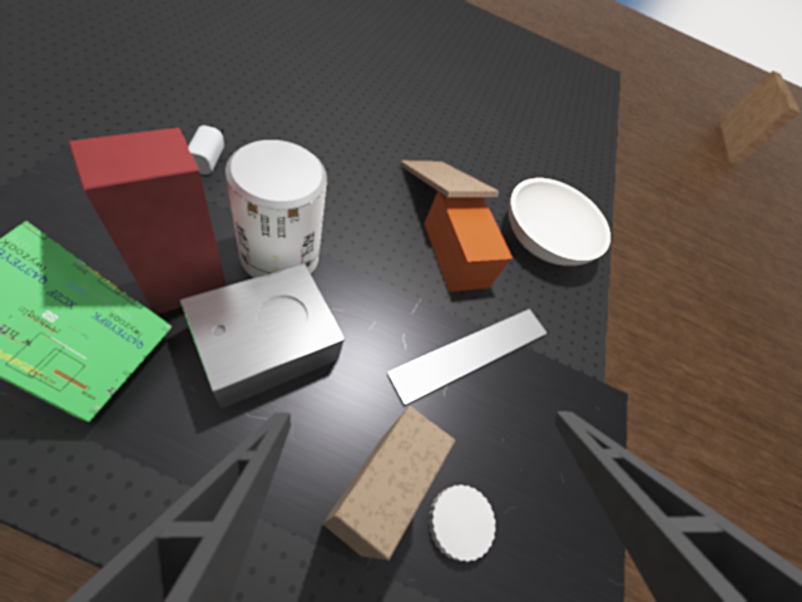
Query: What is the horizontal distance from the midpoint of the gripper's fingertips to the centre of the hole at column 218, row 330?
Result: 14.8 cm
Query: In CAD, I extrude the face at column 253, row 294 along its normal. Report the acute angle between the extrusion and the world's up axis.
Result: 0°
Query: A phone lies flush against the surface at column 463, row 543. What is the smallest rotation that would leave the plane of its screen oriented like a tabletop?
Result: 0°
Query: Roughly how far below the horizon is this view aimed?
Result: 55°
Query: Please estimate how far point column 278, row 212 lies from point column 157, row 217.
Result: 7.7 cm
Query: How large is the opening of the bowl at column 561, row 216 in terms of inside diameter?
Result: 11.7 cm
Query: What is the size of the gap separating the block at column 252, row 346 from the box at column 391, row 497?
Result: 7.7 cm
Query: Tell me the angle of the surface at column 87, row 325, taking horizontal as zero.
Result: 39°
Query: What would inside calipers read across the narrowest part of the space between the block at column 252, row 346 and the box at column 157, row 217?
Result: 2.0 cm
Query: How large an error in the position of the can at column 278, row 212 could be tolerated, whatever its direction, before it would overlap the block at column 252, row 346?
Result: 0.6 cm
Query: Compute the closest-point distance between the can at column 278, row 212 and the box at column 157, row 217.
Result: 2.1 cm
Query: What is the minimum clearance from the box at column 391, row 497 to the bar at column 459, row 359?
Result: 3.5 cm
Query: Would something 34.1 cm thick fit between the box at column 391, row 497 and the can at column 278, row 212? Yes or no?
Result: no
